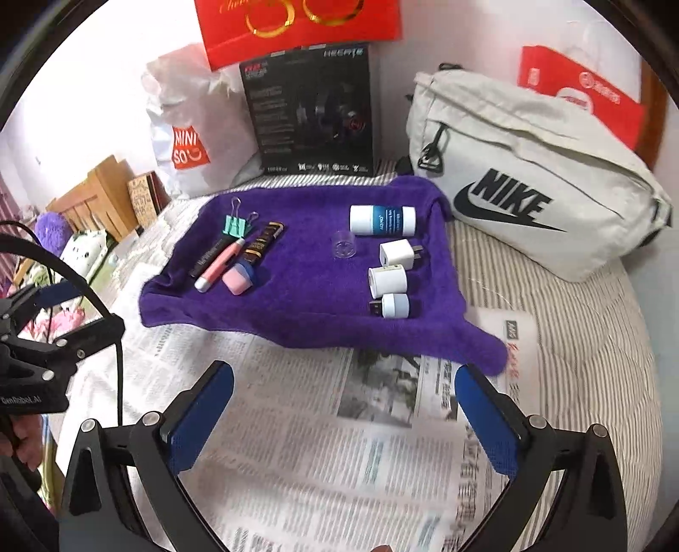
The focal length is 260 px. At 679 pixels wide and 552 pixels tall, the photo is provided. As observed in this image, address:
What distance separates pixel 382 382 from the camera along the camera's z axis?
0.206 m

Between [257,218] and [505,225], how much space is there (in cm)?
33.7

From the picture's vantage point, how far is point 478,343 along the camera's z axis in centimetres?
18.4

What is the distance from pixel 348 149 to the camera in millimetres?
385

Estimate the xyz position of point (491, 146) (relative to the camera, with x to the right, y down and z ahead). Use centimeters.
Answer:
(16.8, -16.3, 23.3)

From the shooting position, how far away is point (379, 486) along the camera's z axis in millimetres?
149

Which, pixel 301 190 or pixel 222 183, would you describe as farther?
pixel 222 183

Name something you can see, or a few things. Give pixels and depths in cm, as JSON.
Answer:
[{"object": "small usb plug", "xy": [394, 305], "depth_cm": 22.2}]

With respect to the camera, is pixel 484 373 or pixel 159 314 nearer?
pixel 484 373

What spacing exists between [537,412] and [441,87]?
1.174 ft

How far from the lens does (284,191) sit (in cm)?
34.7

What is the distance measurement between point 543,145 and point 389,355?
0.944ft

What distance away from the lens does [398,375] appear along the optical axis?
0.685ft

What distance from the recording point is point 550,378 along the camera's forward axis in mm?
181

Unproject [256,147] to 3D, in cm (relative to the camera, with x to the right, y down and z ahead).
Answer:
(-16.6, -26.6, 42.0)

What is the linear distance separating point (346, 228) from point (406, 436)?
0.246 meters

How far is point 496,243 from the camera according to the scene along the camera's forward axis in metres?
0.298

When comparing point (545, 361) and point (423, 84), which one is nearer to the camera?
point (545, 361)
